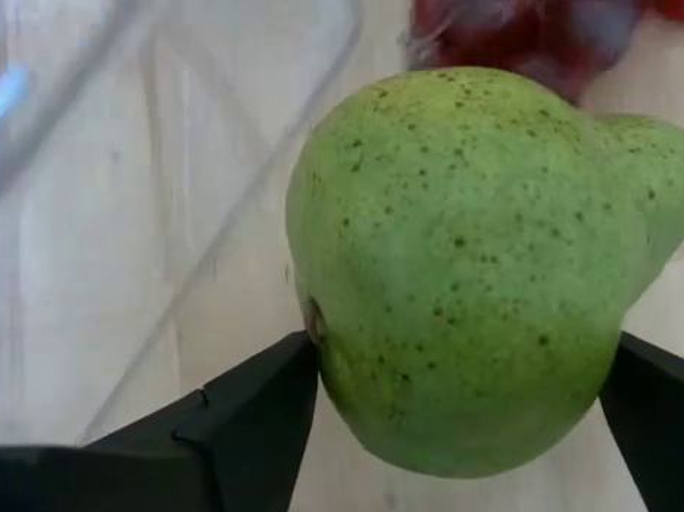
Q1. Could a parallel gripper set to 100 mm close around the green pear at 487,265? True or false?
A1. True.

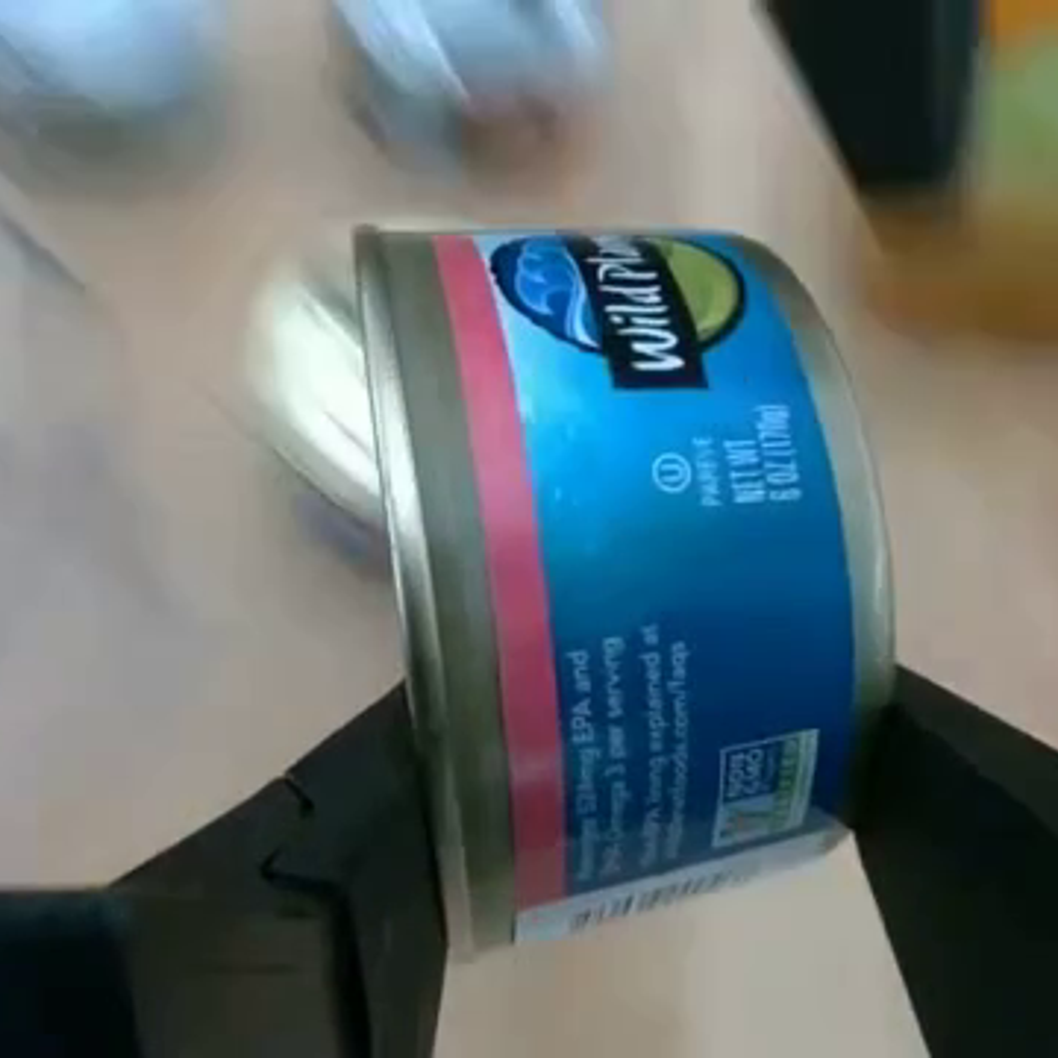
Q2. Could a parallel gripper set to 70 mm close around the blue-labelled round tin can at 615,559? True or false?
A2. True.

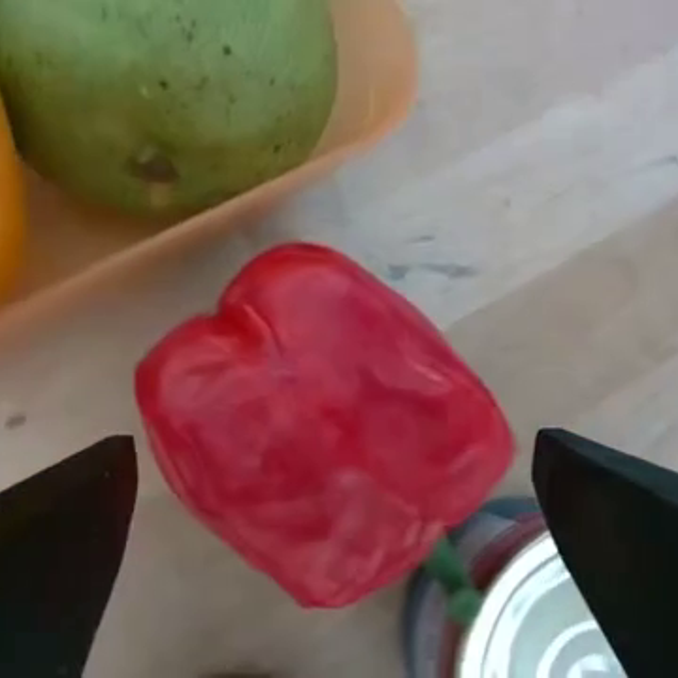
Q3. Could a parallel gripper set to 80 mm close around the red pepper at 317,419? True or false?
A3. True.

